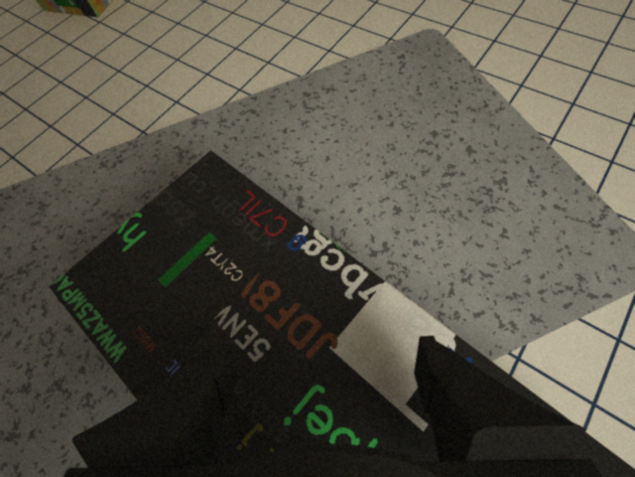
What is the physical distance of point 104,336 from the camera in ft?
0.540

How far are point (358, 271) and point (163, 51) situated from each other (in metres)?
0.281

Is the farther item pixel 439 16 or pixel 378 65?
pixel 439 16

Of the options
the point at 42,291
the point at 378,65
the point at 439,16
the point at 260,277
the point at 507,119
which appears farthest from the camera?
the point at 439,16

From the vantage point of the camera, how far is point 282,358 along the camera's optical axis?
153 millimetres

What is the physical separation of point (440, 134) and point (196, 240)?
6.87 inches

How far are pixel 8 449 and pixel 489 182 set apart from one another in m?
0.304

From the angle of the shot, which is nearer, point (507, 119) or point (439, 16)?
point (507, 119)

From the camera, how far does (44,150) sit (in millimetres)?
279

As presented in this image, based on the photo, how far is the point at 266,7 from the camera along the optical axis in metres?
0.334

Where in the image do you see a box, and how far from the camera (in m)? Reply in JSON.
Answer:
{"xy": [276, 318], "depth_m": 0.161}

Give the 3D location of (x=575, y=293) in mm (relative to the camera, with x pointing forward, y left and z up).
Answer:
(194, -138, -29)

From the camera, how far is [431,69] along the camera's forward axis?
27.8cm

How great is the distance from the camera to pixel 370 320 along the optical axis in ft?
0.515

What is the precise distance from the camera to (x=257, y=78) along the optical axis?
11.55 inches

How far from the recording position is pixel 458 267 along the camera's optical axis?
8.13 inches

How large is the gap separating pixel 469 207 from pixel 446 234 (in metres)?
0.024

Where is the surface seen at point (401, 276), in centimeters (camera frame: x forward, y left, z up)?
(20.7, -4.8, -2.2)
